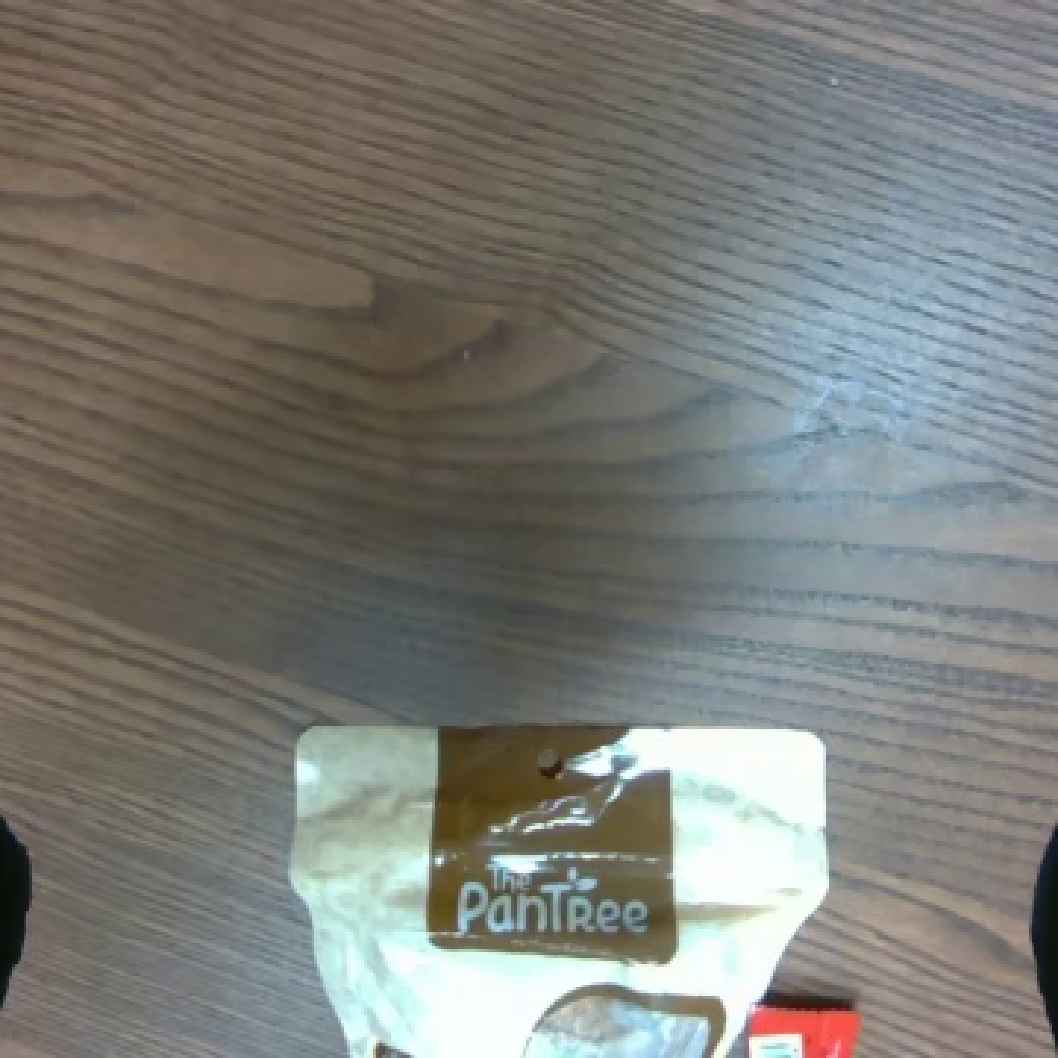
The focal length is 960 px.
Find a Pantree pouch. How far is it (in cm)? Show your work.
Pixel: (559, 877)
Edges: (298, 891), (824, 891)
Size in the image = 824 - 298 = 526 px
True size: about 15.4 cm
Distance = focal length * true size / size in the image = 960 * 15.4 / 526 = 28.1 cm
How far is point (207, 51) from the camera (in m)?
0.262
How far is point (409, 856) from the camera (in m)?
0.275
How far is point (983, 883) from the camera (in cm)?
28.0
